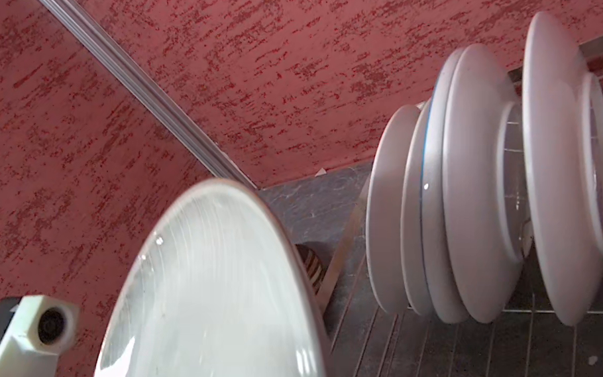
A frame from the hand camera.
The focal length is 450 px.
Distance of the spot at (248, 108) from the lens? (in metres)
0.801 m
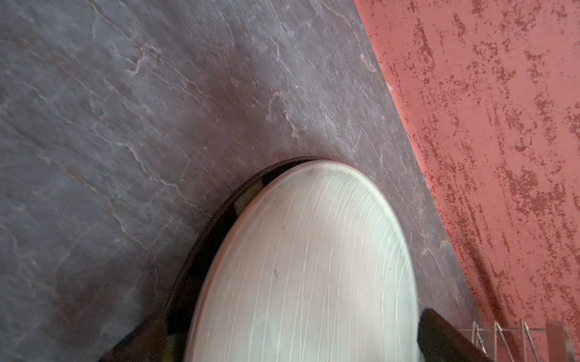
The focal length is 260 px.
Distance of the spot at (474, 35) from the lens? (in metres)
0.288 m
